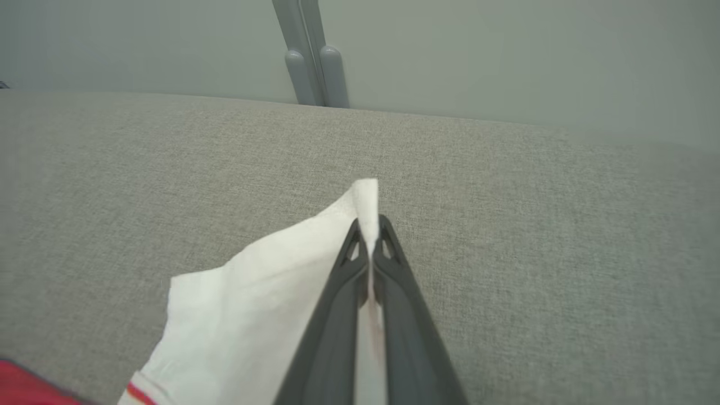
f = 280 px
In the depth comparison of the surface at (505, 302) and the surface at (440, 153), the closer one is the surface at (505, 302).
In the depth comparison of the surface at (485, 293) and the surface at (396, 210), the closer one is the surface at (485, 293).
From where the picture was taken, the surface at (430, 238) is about 18 centimeters away.
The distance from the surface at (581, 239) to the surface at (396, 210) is 12 centimeters.
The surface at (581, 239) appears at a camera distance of 18 centimeters.
